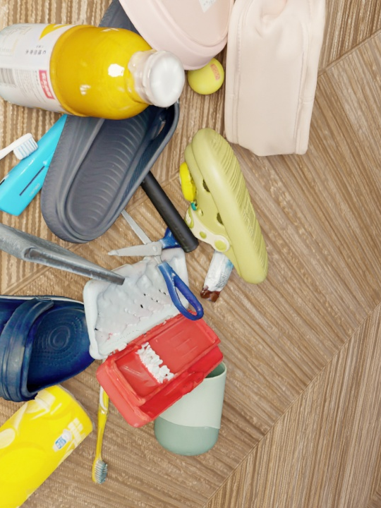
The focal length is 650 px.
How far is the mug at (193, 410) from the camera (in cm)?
80.8
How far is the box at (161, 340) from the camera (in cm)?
69.4
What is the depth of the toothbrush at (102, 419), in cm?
73.6
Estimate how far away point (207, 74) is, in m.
0.687
